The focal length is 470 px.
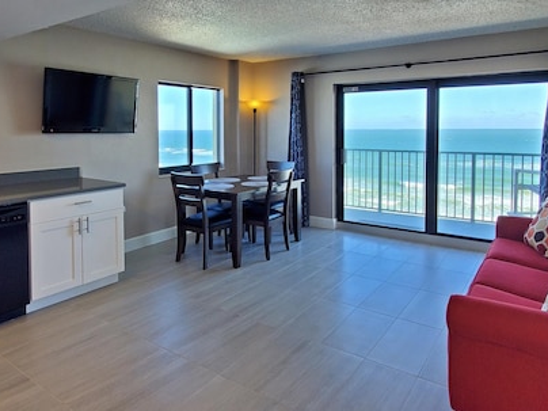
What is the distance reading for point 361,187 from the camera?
637 cm

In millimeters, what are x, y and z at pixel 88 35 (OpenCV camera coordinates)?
(-1786, -1637, 4532)

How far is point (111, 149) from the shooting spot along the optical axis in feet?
16.0

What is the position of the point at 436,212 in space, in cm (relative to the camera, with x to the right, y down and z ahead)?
(189, 8, 544)

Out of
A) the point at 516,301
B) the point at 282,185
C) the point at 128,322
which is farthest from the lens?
the point at 282,185

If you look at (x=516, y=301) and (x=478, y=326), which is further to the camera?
(x=516, y=301)

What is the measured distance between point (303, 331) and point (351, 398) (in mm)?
806

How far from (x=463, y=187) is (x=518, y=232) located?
2078mm

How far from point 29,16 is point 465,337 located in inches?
121

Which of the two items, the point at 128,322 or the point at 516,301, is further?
the point at 128,322

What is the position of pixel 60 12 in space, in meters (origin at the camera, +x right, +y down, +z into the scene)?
(-1.32, -1.19, 2.90)

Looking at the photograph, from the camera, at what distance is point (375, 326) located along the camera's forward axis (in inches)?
124

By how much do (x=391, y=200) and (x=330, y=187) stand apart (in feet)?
2.74

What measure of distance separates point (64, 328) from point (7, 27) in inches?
81.3

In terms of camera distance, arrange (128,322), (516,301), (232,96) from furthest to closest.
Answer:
(232,96) → (128,322) → (516,301)

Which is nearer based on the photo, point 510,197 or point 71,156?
point 71,156

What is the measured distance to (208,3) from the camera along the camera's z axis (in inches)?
144

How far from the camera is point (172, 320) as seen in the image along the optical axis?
326 centimetres

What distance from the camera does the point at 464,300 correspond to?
189 centimetres

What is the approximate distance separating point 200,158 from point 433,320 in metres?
3.78

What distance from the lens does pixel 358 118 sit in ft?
19.8

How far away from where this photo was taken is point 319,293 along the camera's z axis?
378cm

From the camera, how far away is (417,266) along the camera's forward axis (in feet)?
14.8
